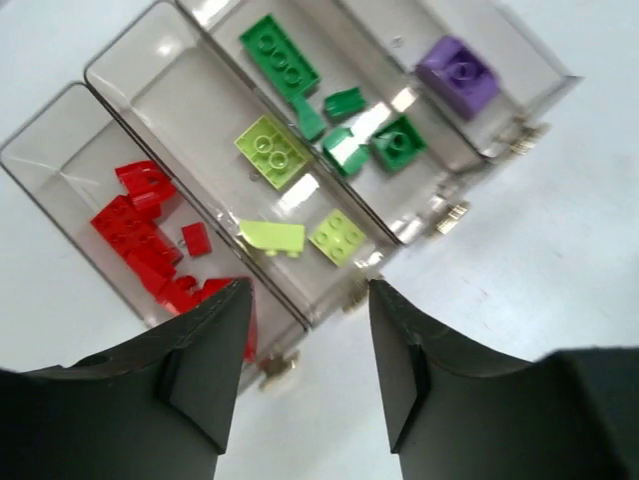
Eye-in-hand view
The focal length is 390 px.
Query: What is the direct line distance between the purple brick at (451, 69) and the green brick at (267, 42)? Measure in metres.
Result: Around 0.143 m
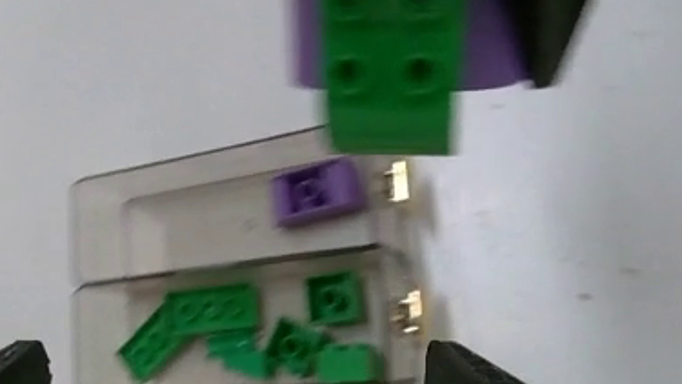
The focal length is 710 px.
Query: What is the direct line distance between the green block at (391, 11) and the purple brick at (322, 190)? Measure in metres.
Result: Around 0.316 m
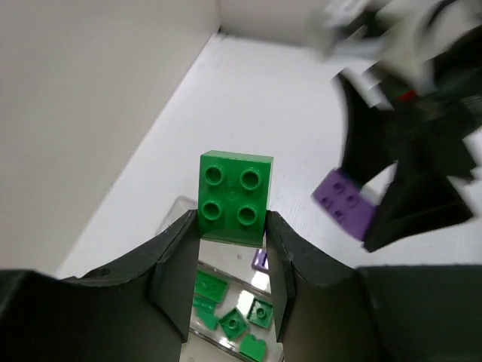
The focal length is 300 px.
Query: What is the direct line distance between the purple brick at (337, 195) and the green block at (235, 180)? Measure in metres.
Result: Around 0.141 m
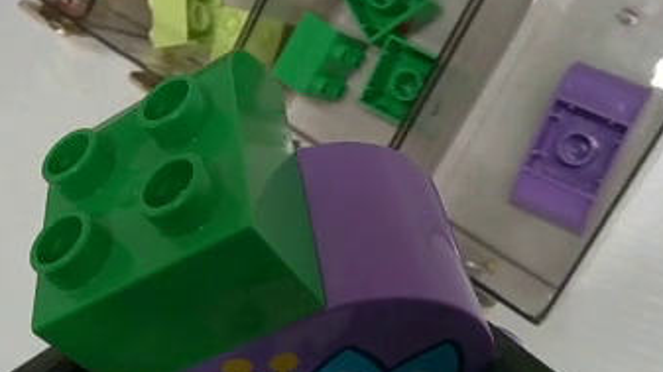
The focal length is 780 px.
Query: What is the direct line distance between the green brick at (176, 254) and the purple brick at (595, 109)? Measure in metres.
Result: Around 0.236 m
